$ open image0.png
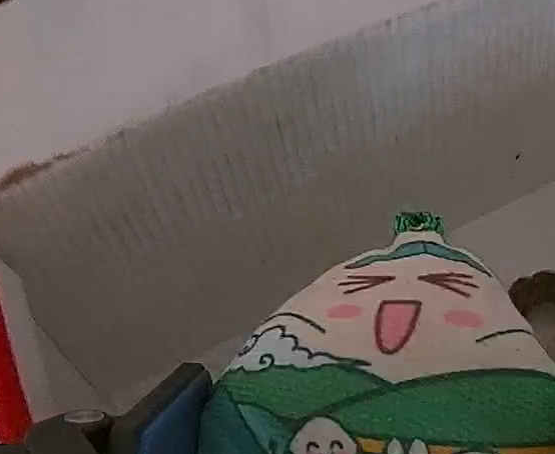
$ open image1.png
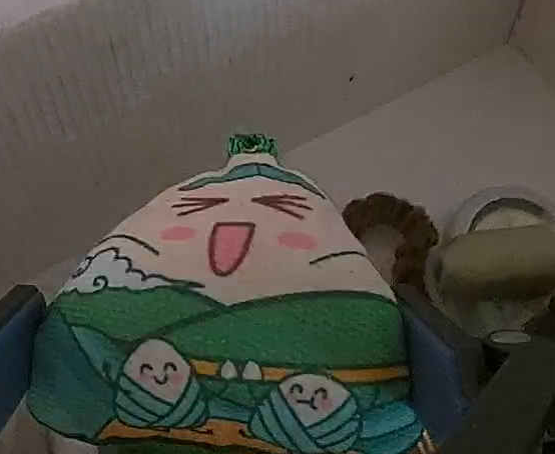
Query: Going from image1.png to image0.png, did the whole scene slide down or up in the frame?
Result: down
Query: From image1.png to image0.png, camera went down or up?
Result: up
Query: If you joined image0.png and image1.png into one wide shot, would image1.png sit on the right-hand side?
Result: yes
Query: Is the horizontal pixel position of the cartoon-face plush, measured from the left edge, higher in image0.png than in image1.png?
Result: yes
